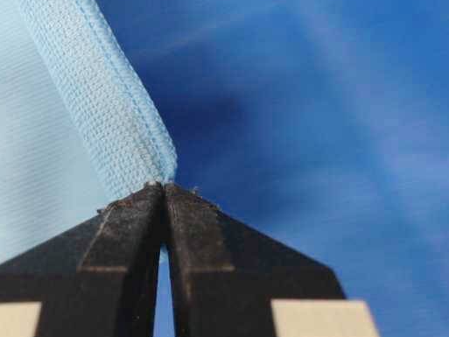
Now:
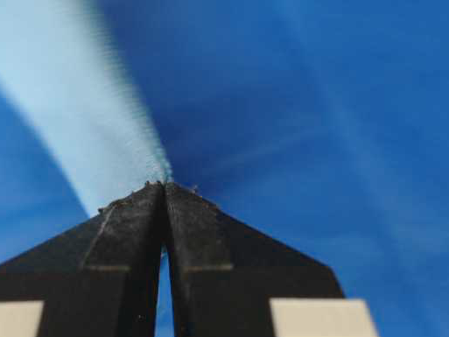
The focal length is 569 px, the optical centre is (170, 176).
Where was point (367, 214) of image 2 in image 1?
[355, 128]
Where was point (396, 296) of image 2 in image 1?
[396, 255]
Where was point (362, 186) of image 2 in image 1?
[349, 84]
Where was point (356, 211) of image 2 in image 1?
[338, 124]
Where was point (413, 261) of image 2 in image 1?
[423, 200]
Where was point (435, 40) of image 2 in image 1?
out of view
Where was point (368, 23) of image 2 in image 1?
out of view
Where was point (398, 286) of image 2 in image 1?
[399, 240]
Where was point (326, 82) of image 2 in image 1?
out of view
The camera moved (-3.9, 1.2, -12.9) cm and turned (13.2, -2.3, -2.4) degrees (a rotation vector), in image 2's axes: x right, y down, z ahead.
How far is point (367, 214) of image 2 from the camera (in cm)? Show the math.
Match in image 1: (355, 128)
Lens distortion: small
Without the rotation = (355, 128) rotated by (-13.2, 2.3, 2.4) degrees = (382, 269)
Disparity in y = 269 - 214 = 55 px
Pixels from centre = 269 - 176 = 93 px
Depth = (focal length * move down - pixels from centre * move ahead) / disparity = (569 * 1.2 - 93 * (-12.9)) / 55 = (682.8 - (-1199.7)) / 55 = 1882.5 / 55 = 34.2 cm
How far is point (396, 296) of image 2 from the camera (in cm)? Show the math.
Match in image 1: (396, 255)
Lens distortion: small
Without the rotation = (396, 255) rotated by (-13.2, 2.3, 2.4) degrees = (432, 409)
Disparity in y = 409 - 296 = 113 px
Pixels from centre = 409 - 176 = 233 px
Depth = (focal length * move down - pixels from centre * move ahead) / disparity = (569 * 1.2 - 233 * (-12.9)) / 113 = (682.8 - (-3005.7)) / 113 = 3688.5 / 113 = 32.6 cm
